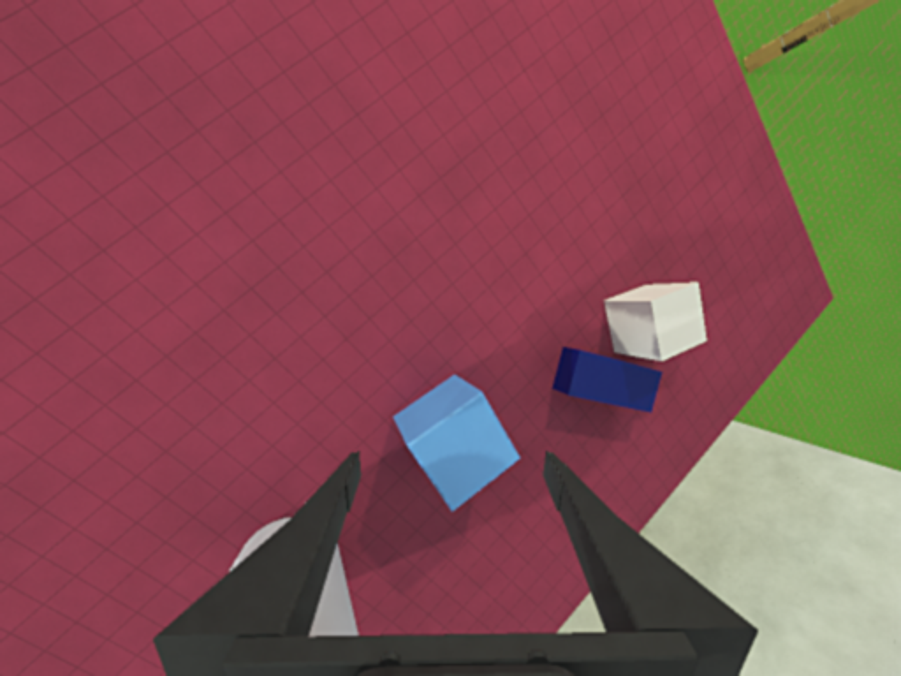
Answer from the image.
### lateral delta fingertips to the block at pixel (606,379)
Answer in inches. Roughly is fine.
4 in to the right

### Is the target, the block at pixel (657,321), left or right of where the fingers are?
right

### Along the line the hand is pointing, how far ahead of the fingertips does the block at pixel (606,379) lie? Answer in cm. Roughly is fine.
9 cm

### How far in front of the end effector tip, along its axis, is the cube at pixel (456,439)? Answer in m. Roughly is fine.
0.03 m

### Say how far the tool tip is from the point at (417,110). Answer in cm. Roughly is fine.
20 cm

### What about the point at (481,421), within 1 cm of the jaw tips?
no

